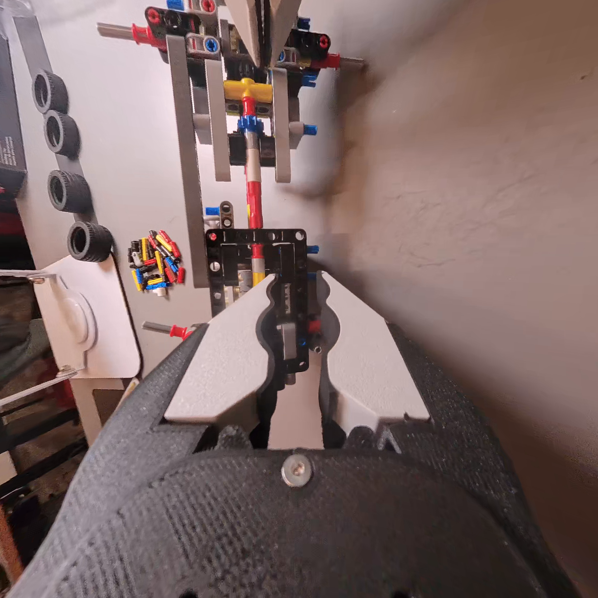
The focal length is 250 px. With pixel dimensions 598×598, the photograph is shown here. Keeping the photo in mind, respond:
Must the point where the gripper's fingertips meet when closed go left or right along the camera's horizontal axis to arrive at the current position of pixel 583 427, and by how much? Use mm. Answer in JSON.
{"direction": "right", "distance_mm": 150}

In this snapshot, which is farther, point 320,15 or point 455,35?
point 320,15

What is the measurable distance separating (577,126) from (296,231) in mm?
138

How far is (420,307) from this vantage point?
157mm

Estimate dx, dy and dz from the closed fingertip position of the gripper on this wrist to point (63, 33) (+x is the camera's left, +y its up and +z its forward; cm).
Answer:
(24.5, 26.2, 10.8)

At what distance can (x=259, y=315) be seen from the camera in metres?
0.10

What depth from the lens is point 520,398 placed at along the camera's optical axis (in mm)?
142

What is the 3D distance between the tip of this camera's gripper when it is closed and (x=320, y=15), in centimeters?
15.9

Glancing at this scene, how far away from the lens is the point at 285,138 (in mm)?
134

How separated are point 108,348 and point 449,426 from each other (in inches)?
15.32

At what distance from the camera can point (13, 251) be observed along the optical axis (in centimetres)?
142.3

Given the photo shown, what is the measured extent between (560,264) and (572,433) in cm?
9.1

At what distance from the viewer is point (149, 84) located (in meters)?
0.22

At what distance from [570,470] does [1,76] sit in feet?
2.16

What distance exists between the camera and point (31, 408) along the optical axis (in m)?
1.83

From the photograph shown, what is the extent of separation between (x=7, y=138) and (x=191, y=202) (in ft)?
1.34

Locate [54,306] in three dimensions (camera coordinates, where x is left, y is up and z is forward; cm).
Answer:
(35.5, -1.1, 36.4)

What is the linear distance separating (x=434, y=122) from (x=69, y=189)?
35.1cm

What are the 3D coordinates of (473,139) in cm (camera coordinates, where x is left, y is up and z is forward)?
(-9.1, 8.4, 13.2)

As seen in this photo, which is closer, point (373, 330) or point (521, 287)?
point (373, 330)

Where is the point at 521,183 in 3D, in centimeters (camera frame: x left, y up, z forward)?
(-11.2, 5.8, 12.6)

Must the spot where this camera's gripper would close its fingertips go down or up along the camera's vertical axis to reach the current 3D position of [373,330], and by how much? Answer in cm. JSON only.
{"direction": "down", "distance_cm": 2.6}

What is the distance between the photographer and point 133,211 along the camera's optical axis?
26.3 cm

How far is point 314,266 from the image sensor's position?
0.604ft

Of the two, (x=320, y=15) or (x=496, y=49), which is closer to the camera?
(x=496, y=49)

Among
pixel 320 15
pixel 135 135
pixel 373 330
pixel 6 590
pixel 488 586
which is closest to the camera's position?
pixel 488 586

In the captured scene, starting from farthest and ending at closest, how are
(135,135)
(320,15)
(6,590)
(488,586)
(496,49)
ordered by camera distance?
(6,590), (135,135), (320,15), (496,49), (488,586)
